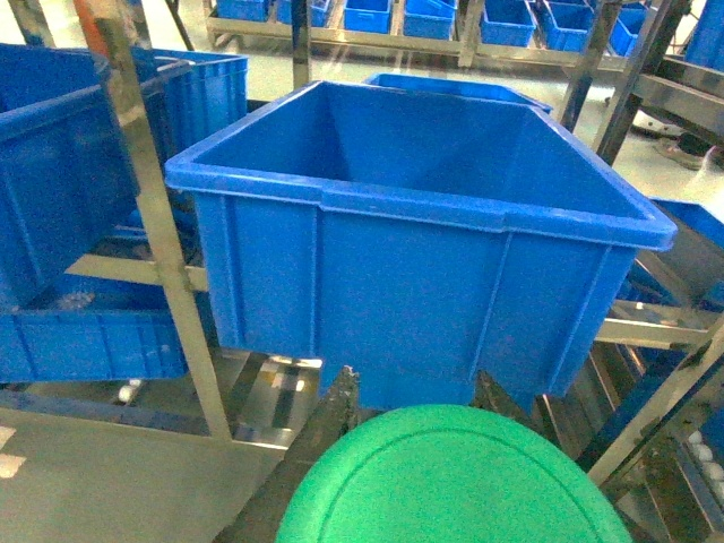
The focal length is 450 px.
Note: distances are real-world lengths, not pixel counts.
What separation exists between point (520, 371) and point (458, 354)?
0.055 metres

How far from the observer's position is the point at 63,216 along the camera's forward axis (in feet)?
1.562

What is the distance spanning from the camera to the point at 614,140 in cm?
102.3

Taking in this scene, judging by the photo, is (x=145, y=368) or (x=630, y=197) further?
(x=145, y=368)

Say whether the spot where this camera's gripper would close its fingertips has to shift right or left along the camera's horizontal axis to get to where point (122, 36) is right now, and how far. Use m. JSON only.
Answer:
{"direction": "left", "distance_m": 0.217}

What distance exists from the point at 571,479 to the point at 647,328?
22.18 inches

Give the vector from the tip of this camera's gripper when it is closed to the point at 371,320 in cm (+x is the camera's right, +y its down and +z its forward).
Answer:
(-0.8, 0.7, 26.3)

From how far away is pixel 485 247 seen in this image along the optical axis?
1.032 feet

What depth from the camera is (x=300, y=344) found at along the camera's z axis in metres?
0.387

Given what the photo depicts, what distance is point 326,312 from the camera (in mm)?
364

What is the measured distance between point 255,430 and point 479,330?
60.8 centimetres

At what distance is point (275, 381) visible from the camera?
3.958 feet

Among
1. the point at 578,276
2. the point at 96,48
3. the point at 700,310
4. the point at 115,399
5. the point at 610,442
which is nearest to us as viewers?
the point at 578,276

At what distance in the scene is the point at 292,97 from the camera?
1.874 ft

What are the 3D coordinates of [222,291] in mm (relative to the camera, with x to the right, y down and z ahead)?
(-119, 6, 366)

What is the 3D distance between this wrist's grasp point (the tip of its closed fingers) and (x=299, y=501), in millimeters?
43

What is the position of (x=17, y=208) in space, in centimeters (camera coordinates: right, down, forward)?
(-31.6, -6.8, 40.8)

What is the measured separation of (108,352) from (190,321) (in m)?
0.357

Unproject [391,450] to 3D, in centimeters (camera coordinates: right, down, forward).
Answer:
(0.3, 2.6, 7.0)

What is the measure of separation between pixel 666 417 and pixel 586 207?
501 millimetres

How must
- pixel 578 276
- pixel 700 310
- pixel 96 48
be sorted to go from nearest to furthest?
pixel 578 276, pixel 96 48, pixel 700 310

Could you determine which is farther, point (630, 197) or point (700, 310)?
point (700, 310)

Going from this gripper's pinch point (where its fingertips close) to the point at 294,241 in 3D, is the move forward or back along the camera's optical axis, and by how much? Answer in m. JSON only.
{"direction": "forward", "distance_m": 0.230}

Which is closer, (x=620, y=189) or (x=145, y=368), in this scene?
(x=620, y=189)

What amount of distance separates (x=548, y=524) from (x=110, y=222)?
62.5 cm

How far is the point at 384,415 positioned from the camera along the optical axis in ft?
0.252

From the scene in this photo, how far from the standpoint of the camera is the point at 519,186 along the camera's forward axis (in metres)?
0.666
